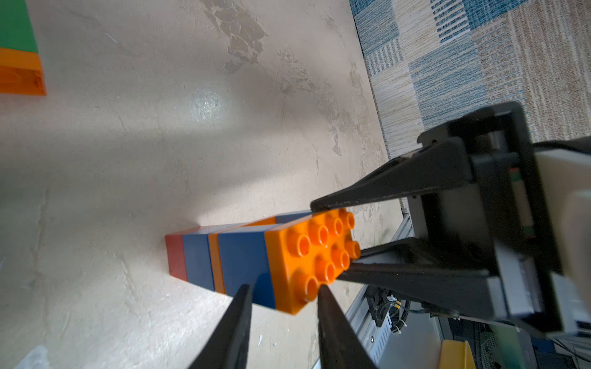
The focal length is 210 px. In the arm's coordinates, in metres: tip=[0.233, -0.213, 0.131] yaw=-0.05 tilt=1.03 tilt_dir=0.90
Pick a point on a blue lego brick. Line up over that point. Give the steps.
Blue lego brick: at (243, 249)
Going straight down, the gripper lands at: (286, 295)
Error right in the image ≈ -0.016 m
Error up in the image ≈ 0.019 m
Image right, in the arm's axes = (cos(yaw), sin(yaw)) = (cos(-0.05), sin(-0.05)) = (0.999, -0.050)
Image up, in the arm's axes = (-sin(yaw), cos(yaw)) = (0.050, 0.999)
Move = error right × image right + error up × image up = -0.016 × (0.999, -0.050) + 0.019 × (0.050, 0.999) = (-0.015, 0.020) m
New position = tip + move = (0.233, -0.213) + (-0.015, 0.020) = (0.218, -0.193) m
Length of the move = √((-0.015)² + 0.020²) = 0.025 m
Lined up before moving (within 0.02 m)? 0.025 ≥ 0.02, so no
